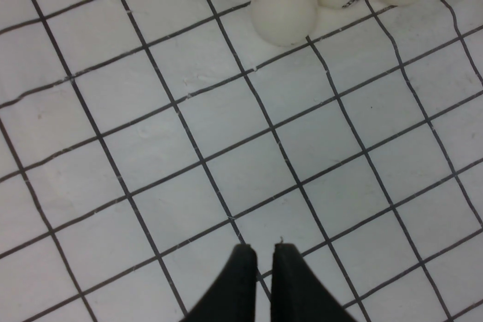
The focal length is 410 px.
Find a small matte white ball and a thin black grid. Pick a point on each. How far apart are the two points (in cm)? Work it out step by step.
Small matte white ball: at (284, 17), depth ≈ 25.3 cm
Thin black grid: at (153, 258), depth ≈ 24.7 cm
Offset across the image ≈ 16.5 cm
Depth offset = 25.3 - 24.7 = 0.6 cm
Distance = √(offset across the image² + depth offset²) = √(16.5² + 0.6²) = 16.5 cm
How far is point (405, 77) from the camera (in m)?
0.28
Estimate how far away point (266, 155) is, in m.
0.26
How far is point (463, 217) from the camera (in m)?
0.27
